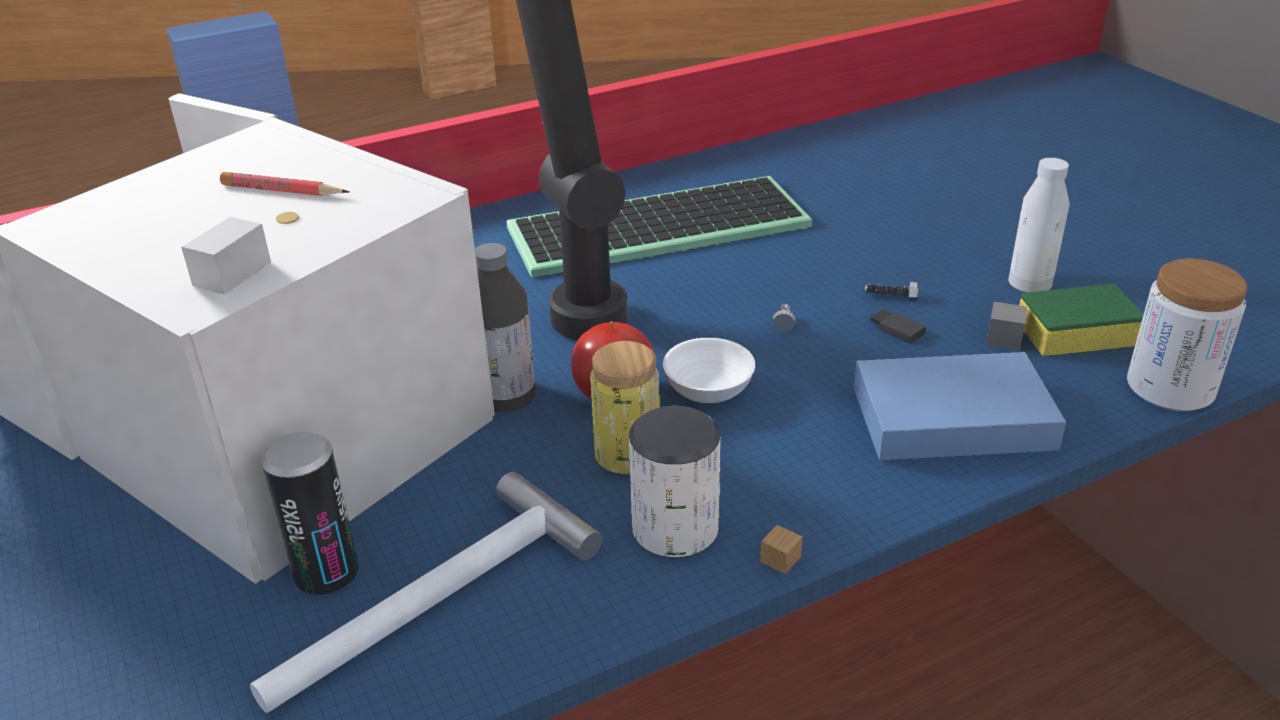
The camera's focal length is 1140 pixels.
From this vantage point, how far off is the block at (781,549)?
93 cm.
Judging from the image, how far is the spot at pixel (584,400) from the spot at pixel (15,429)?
56 cm.
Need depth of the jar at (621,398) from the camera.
99 cm.
